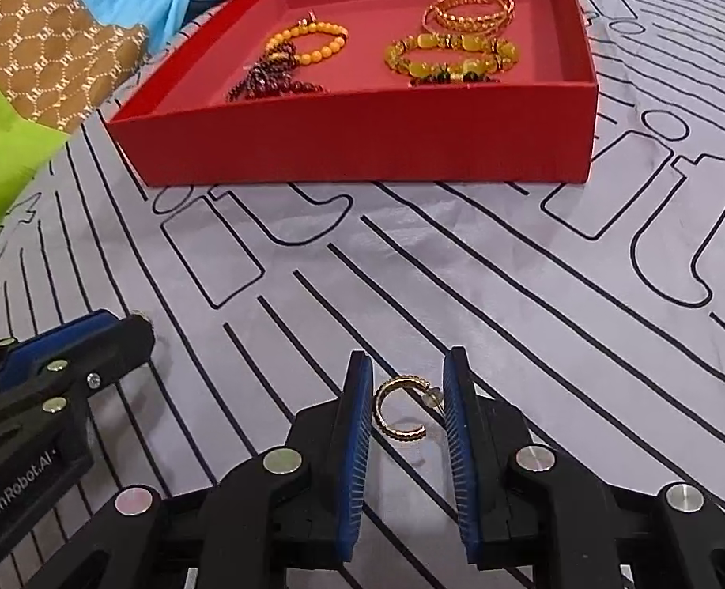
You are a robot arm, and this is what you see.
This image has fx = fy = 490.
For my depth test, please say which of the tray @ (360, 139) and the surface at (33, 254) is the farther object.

the surface at (33, 254)

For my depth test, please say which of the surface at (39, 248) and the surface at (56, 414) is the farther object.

the surface at (39, 248)

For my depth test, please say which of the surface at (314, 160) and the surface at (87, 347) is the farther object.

the surface at (314, 160)

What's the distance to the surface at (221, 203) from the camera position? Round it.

24 centimetres

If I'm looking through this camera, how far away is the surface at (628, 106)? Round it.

21 centimetres

